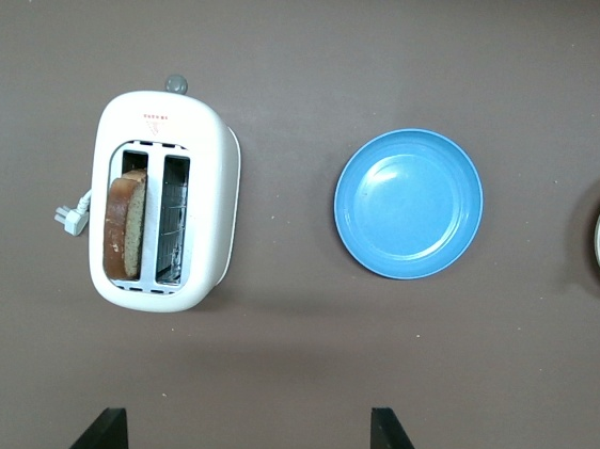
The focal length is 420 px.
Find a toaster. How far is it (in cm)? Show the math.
Position in the image: (168, 133)
Edges: (155, 310), (172, 92)
Span in pixels = sqrt((172 - 155)^2 + (310 - 92)^2) = 219 px
True span ≈ 21.5 cm
Distance = focal length * true span / span in pixels = 420 * 21.5 / 219 = 41.2 cm
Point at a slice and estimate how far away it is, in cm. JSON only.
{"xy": [125, 213], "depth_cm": 36.4}
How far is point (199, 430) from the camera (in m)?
0.611
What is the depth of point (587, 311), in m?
0.591
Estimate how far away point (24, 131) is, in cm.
55.1
